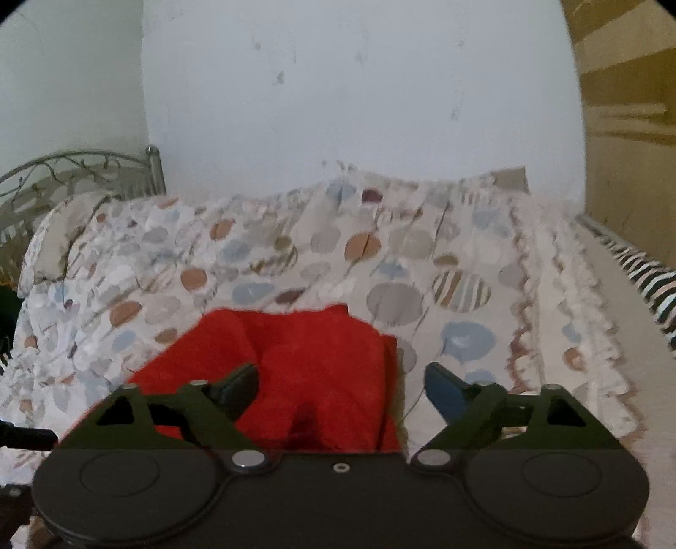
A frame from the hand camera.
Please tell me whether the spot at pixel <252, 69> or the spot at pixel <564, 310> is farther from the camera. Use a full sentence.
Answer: For the spot at pixel <252, 69> versus the spot at pixel <564, 310>, the deeper object is the spot at pixel <252, 69>.
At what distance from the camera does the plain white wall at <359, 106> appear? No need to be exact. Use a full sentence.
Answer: From the lens, the plain white wall at <359, 106> is about 1.2m away.
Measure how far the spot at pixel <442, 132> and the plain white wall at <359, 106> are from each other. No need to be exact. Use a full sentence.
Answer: From the spot at pixel <442, 132> to the plain white wall at <359, 106> it is 0.4m.
